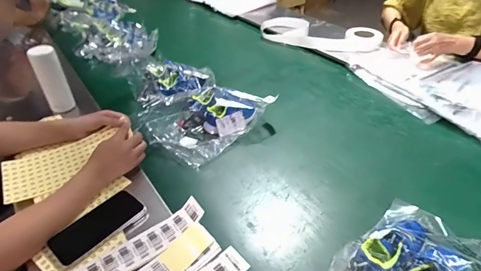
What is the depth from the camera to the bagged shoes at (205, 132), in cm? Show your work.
Opposite edges: (156, 146), (277, 96)
Physical size parallel to the image plane ≈ 34.1 cm
Size in pixels = √((277 − 156)² + (146 − 96)²) = 131 px
Focal length ≈ 320 px
Depth = focal length × physical size ÷ size in pixels = 320 × 34.1 ÷ 131 = 83.3 cm
